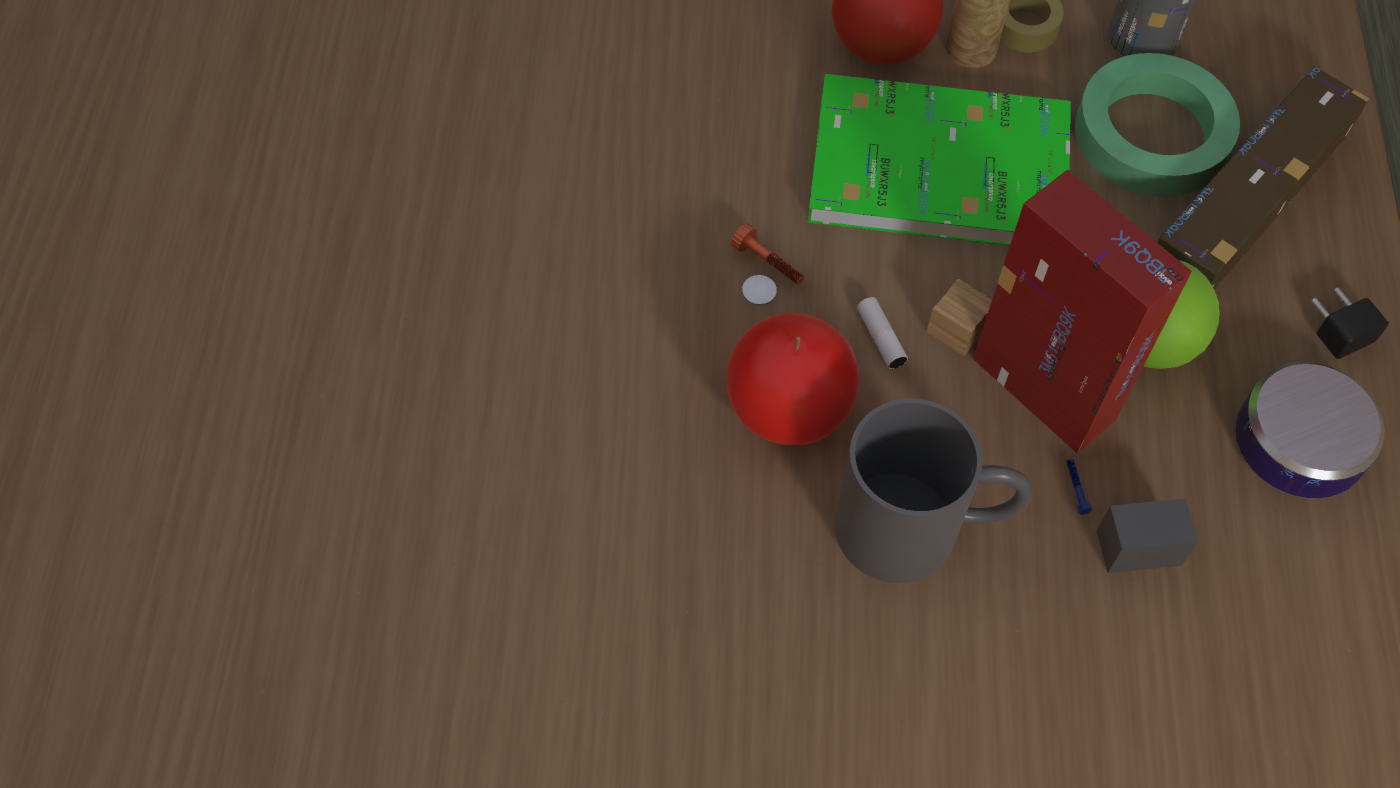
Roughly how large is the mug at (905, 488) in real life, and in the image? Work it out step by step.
True size ≈ 8.3 cm
Edges: (851, 440), (957, 536)
Size in the image = √((957 − 851)² + (536 − 440)²) = 143 px
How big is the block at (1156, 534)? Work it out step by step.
True size ≈ 5.7 cm
Edges: (1099, 540), (1195, 530)
Size in the image = √((1195 − 1099)² + (540 − 530)²) = 97 px
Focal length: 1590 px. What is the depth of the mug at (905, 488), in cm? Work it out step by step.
Distance from the camera = focal length × true size / size in the image = 1590 × 8.3 / 143 = 92.3 cm
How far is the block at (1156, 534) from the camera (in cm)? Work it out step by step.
Distance from the camera = focal length × true size / size in the image = 1590 × 5.7 / 97 = 93.4 cm
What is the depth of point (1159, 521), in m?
0.964
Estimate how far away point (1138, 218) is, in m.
1.121
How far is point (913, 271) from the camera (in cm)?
109.5
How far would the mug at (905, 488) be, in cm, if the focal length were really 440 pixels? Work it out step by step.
Distance from the camera = focal length × true size / size in the image = 440 × 8.3 / 143 = 25.5 cm
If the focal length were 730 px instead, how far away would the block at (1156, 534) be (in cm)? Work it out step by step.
Distance from the camera = focal length × true size / size in the image = 730 × 5.7 / 97 = 42.9 cm
